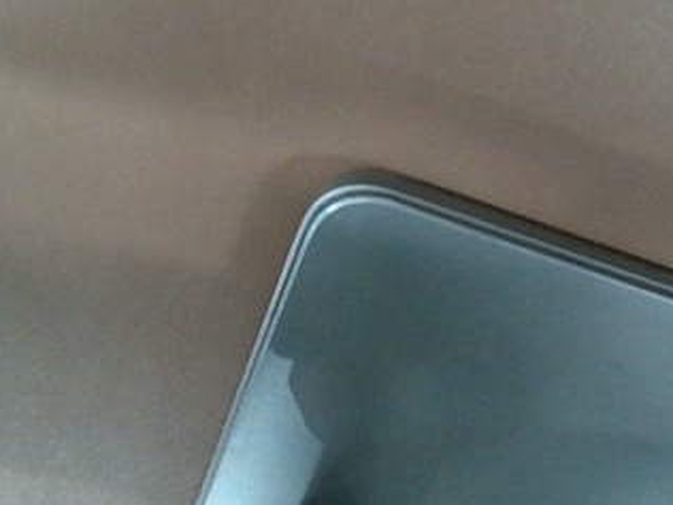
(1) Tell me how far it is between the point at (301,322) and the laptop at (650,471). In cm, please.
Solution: 7.3
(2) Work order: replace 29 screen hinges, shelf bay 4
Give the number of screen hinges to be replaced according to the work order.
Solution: 29 screen hinges
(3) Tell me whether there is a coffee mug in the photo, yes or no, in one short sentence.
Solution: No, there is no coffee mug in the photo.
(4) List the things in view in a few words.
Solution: flat grey device, brown surface
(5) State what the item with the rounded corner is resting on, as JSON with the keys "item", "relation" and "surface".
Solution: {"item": "flat grey device", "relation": "on", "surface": "brown surface"}
